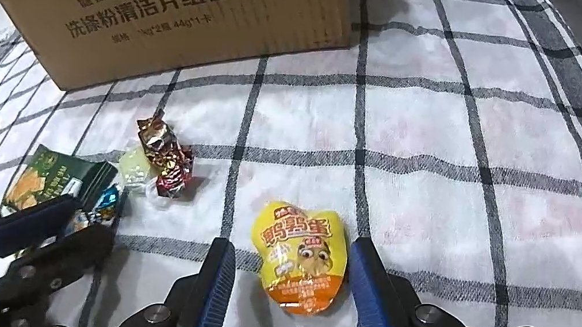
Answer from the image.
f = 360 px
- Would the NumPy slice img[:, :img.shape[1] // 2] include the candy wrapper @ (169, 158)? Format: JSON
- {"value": "yes"}
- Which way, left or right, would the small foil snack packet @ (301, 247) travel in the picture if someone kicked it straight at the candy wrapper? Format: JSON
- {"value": "left"}
